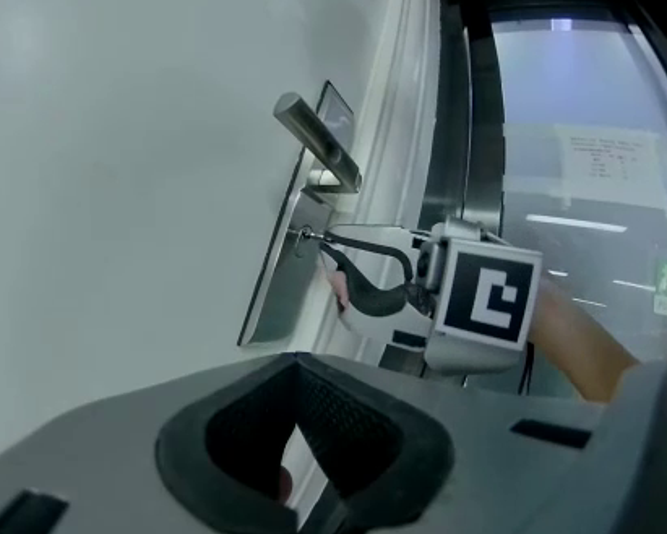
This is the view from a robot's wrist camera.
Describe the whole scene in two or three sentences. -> A gripper with black fingertips and a black-and-white marker reaches toward the lock of a white door, below a metal lever handle. Part of a person's arm is visible behind it, next to a glass panel with a sheet of paper on it. Another gripper's dark jaws and grey body fill the bottom of the view.
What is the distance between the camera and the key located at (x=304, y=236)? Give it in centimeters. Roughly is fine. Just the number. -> 27
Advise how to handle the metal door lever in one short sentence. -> Grip the lever near its free end and turn it gently without forcing it.
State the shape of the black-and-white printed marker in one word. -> Square
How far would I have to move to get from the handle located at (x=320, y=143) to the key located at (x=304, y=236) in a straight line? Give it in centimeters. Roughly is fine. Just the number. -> 11
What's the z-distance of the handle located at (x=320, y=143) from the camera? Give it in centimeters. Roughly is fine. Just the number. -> 18
